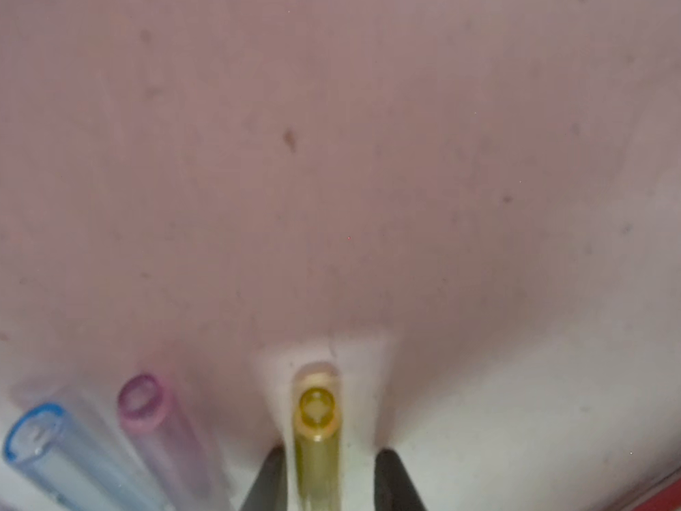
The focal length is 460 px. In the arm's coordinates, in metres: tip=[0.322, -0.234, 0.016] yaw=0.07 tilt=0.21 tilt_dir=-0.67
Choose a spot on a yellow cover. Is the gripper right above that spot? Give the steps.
Yellow cover: at (316, 505)
Going straight down, the gripper lands at: (331, 478)
Error right in the picture ≈ -0.003 m
Error up in the picture ≈ -0.004 m
Picture right, in the arm's axes = (cos(yaw), sin(yaw)) = (cos(0.07), sin(0.07)) = (0.998, 0.070)
Picture up, in the arm's axes = (-sin(yaw), cos(yaw)) = (-0.070, 0.998)
Move = error right × picture right + error up × picture up = -0.003 × (0.998, 0.070) + (-0.004) × (-0.070, 0.998) = (-0.003, -0.004) m
New position = tip + move = (0.322, -0.234) + (-0.003, -0.004) = (0.319, -0.238) m
Distance to move = √((-0.003)² + (-0.004)²) = 0.005 m
Lined up (within 0.02 m)? 0.005 < 0.02, so yes
